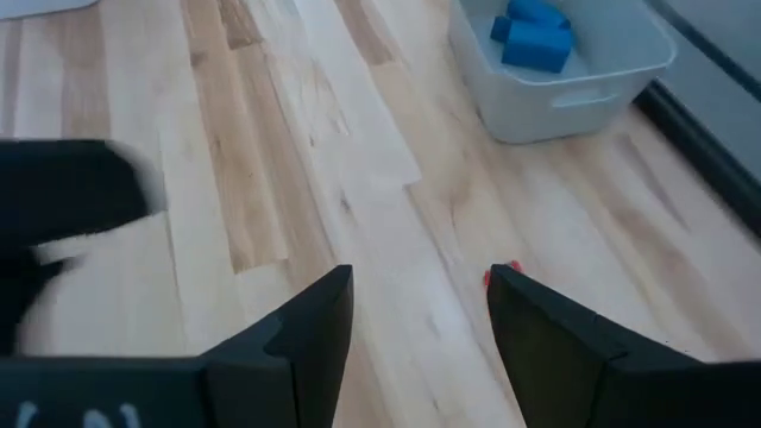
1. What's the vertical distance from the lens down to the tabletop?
28.9 centimetres
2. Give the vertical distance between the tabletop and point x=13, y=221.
21.2 centimetres
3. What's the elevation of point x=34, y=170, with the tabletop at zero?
21.1 centimetres
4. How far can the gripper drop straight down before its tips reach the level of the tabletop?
18.3 centimetres
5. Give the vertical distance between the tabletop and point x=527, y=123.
3.4 centimetres
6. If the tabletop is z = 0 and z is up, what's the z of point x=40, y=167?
21.1 centimetres
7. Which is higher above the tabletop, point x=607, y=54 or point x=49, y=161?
point x=49, y=161
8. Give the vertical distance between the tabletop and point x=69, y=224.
20.1 centimetres
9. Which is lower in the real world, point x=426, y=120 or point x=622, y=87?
point x=426, y=120
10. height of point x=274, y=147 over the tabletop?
0.0 centimetres
